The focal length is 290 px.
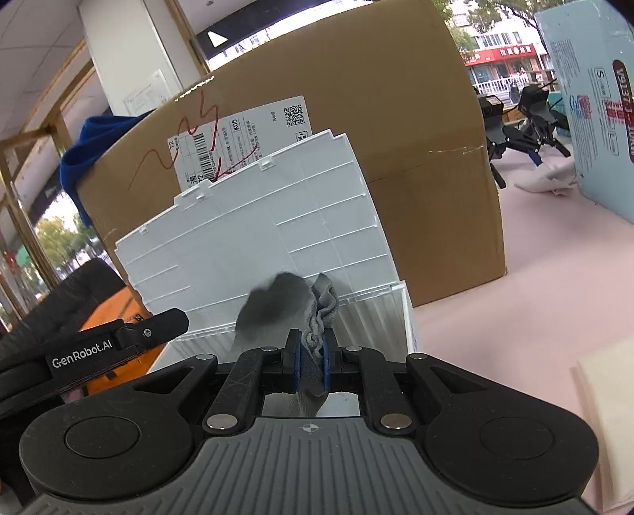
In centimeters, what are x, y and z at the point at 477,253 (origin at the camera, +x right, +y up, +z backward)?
(15.9, 1.1, -24.7)

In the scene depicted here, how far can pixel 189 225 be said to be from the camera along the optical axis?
18.8 cm

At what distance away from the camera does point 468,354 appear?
208 mm

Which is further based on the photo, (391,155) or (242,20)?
(242,20)

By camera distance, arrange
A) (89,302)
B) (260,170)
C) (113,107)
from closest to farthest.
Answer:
1. (260,170)
2. (113,107)
3. (89,302)

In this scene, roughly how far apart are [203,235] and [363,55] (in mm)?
178

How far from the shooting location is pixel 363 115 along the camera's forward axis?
7.95 inches

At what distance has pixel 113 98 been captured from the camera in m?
1.271

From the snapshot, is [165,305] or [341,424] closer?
[341,424]

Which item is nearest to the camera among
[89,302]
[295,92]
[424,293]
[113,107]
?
[295,92]

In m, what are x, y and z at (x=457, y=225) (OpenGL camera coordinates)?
(0.131, 0.035, -0.235)

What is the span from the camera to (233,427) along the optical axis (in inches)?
2.12

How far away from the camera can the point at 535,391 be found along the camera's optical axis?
0.147 meters

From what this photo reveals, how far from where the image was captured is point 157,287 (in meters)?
0.221

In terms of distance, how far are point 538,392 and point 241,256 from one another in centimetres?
23.0

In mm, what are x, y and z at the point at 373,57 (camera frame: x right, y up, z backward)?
(50, 157, -180)

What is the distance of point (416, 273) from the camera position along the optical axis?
26.5cm

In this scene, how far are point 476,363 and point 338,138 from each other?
19.3 centimetres

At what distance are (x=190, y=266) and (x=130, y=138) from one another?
0.154 metres

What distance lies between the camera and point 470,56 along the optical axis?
2609 mm

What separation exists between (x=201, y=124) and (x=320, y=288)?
0.171 meters

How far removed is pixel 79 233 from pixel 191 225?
13.621 ft

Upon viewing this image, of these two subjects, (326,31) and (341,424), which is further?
(326,31)
